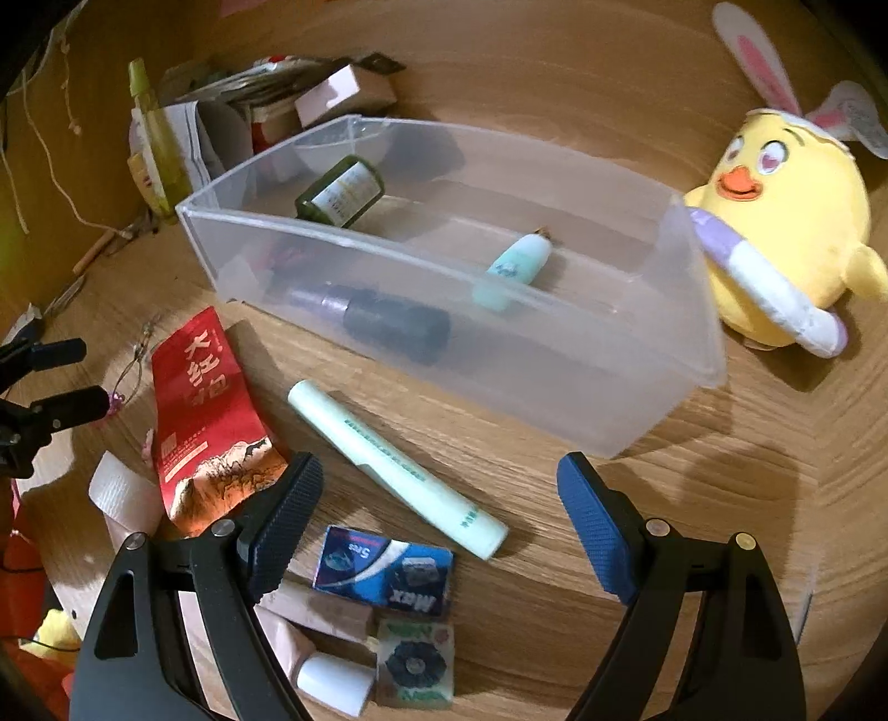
does moving the pale green tube at (427, 494) to the dark green bottle at (343, 193) mean bringing it closer to the camera or farther from the camera? Return JSON.
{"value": "farther"}
Which vertical direction in the image is the pale green tube at (427, 494) from the dark green bottle at (343, 193)? Answer up or down. Return JSON.
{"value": "down"}
Does the pale green tube at (427, 494) have a width smaller than 1 inch? Return JSON.
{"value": true}
